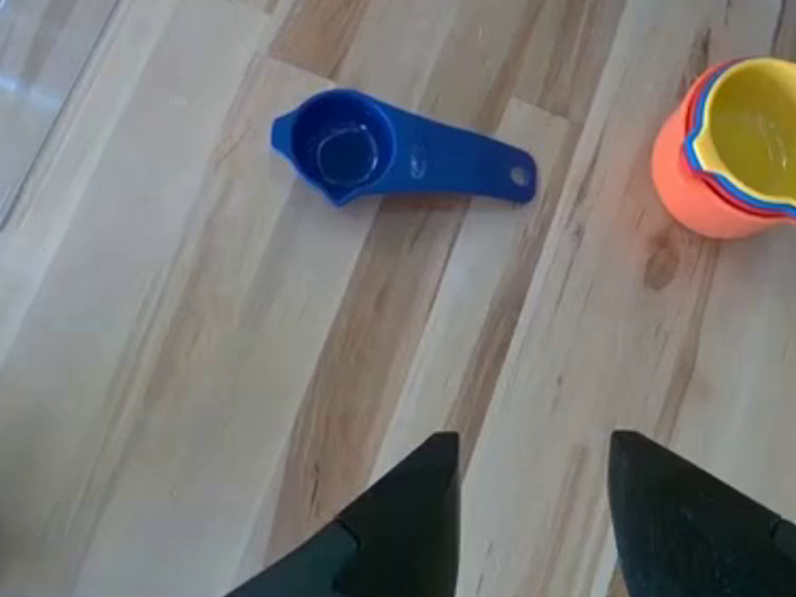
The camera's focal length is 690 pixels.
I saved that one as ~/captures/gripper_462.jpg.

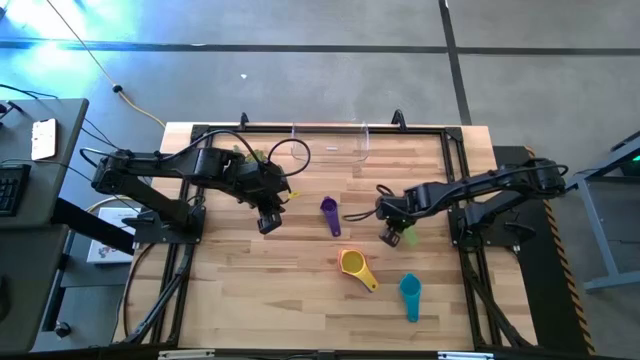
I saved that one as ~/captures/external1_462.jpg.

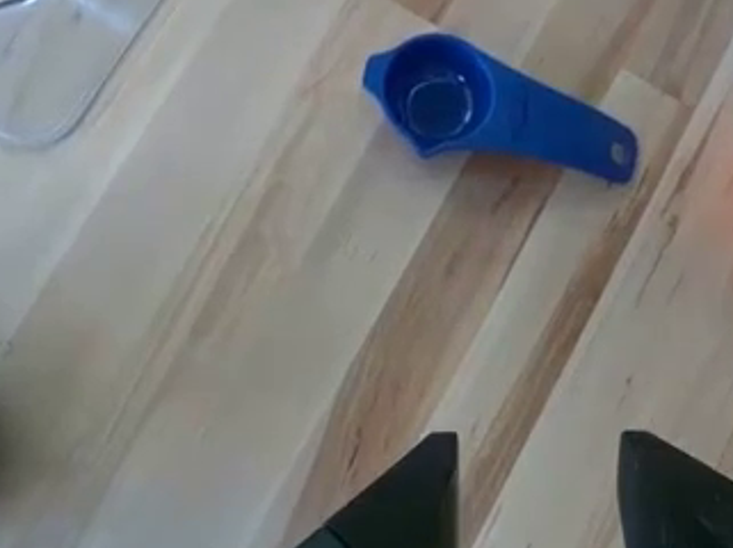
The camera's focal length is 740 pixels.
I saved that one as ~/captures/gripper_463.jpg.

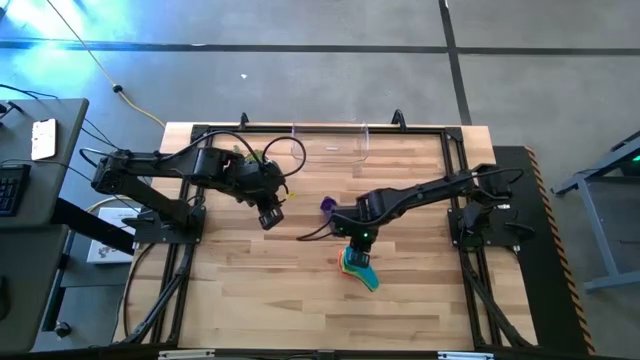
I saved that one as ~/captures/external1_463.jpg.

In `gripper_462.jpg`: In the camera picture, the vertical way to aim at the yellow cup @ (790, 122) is up.
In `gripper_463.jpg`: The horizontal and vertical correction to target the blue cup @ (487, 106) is 0.8 cm left and 4.1 cm up.
